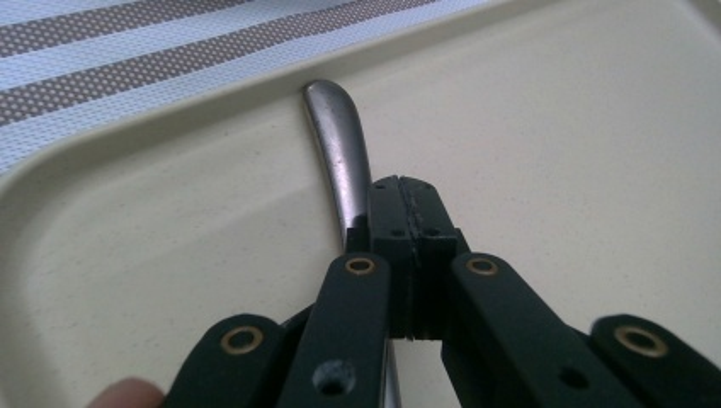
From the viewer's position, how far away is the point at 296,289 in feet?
0.34

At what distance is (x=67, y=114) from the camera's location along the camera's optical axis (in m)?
0.11

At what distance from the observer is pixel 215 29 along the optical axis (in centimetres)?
13.3

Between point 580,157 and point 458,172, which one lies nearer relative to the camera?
point 458,172

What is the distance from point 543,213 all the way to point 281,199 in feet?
0.32

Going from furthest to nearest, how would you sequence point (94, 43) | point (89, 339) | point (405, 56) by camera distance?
1. point (405, 56)
2. point (94, 43)
3. point (89, 339)

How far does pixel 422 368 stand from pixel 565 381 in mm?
63

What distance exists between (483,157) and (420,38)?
0.05 m

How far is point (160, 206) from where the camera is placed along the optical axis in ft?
0.34

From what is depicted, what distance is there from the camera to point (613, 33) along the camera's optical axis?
203 mm

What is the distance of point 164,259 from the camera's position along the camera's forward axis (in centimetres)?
9.7

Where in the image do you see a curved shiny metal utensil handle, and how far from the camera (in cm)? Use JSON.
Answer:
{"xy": [339, 153], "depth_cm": 11.0}

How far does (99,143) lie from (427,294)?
0.09 metres

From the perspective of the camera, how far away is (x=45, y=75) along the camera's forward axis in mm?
110

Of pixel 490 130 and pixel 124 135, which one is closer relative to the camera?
pixel 124 135

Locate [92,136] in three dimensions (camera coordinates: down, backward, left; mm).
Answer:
(-17, -94, 68)

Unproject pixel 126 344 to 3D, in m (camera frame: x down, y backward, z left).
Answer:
(0.034, -0.088, 0.056)

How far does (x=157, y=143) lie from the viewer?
10.5 cm
